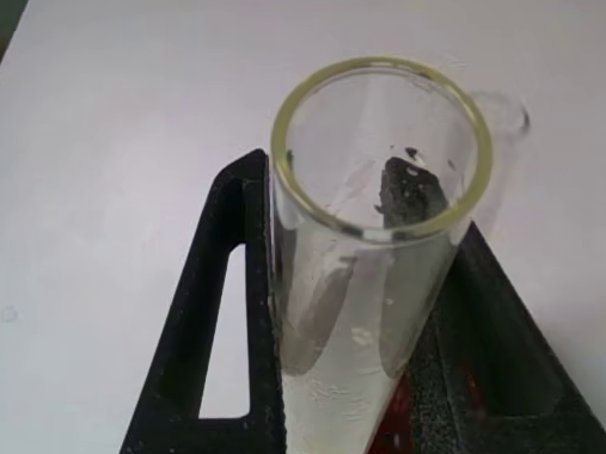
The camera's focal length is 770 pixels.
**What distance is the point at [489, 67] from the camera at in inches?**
It's 14.1 inches away.

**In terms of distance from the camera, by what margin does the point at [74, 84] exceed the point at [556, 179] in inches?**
Roughly 2.5 inches farther from the camera.

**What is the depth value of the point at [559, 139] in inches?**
Its depth is about 13.5 inches.

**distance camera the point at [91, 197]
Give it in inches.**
The camera is 15.3 inches from the point at [91, 197].

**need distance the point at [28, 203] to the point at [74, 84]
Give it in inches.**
~2.7 inches

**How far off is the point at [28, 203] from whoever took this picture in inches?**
The depth is 15.6 inches.

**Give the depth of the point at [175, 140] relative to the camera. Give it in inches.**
Somewhere near 15.1 inches.

